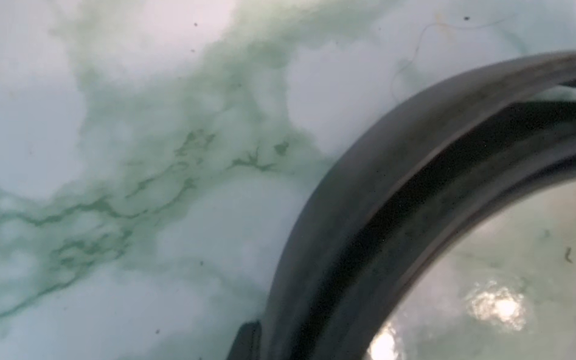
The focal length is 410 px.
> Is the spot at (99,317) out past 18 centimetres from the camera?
no
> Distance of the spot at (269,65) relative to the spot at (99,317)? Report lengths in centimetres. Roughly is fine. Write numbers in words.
seven centimetres
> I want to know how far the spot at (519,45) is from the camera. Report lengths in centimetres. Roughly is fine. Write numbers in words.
ten centimetres
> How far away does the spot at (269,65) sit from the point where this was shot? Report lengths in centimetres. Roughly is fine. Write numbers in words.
nine centimetres
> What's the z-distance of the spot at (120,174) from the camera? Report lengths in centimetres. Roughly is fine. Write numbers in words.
nine centimetres
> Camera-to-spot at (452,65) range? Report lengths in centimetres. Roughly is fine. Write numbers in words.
ten centimetres
